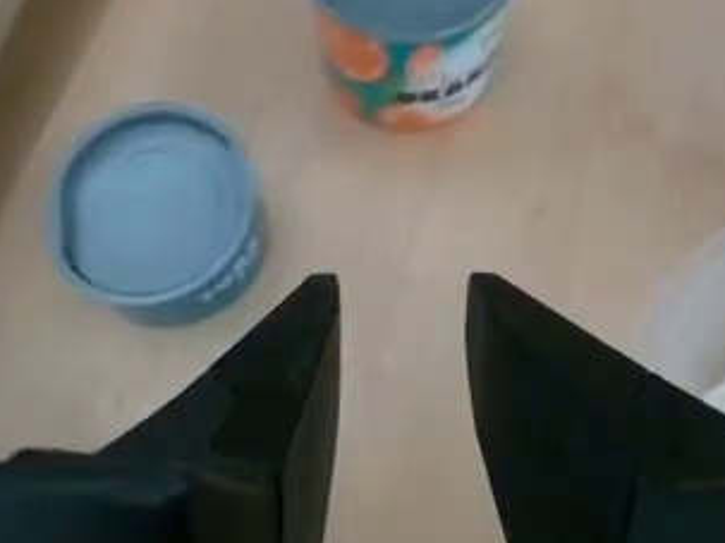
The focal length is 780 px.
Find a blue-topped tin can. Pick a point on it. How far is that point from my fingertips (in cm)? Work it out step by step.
Where the fingertips would meet: at (399, 303), depth ≈ 11.0 cm
Blue-topped tin can: at (154, 206), depth ≈ 23.5 cm
Ahead = object depth − fingertip depth = 23.5 − 11.0 = 12.5 cm
Right of the fingertips ≈ -6.3 cm
Down from the fingertips ≈ -0.7 cm
Straight-line distance = √(ahead² + right² + down²) = √(12.5² + (-6.3)² + (-0.7)²) = 14.0 cm
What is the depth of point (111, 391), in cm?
24.3
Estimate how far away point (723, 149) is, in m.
0.260
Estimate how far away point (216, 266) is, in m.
0.225
